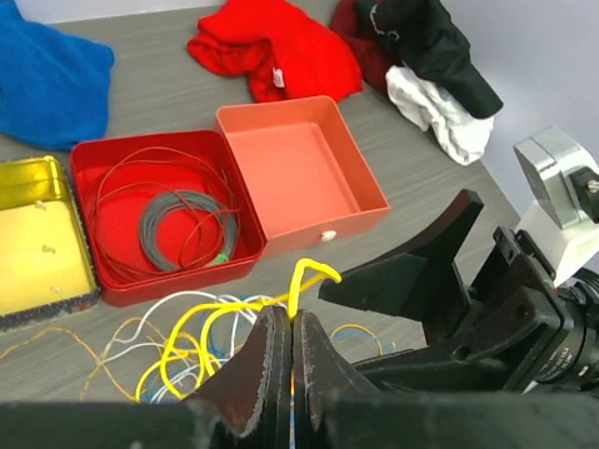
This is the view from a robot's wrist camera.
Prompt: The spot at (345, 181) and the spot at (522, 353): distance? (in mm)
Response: 525 mm.

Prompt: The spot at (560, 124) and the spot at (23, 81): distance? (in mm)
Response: 760 mm.

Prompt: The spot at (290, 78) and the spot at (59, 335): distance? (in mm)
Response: 469 mm.

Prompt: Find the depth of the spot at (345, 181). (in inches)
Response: 28.6 in.

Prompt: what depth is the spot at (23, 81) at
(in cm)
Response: 58.2 cm.

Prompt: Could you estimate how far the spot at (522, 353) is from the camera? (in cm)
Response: 21.7 cm.

